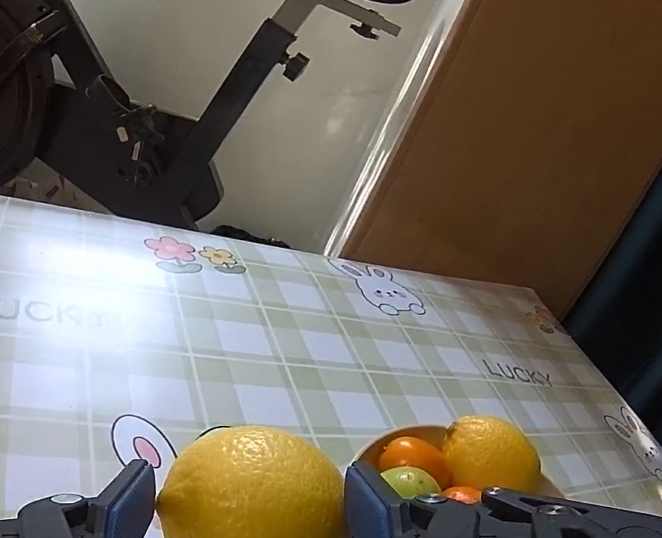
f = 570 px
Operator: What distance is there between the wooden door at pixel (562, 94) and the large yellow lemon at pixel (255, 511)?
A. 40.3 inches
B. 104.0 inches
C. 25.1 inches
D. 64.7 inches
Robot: C
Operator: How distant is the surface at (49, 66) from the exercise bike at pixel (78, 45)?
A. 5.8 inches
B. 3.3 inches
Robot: B
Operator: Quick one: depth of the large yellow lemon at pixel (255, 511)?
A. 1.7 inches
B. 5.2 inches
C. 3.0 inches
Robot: B
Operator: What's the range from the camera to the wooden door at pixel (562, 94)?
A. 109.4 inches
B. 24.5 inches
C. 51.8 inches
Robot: B
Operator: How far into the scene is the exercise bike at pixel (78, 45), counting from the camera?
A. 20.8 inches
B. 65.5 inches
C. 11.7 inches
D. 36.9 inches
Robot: D
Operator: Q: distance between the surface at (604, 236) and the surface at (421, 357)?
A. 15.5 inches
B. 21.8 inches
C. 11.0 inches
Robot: A
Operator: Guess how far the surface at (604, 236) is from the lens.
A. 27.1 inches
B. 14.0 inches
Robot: A
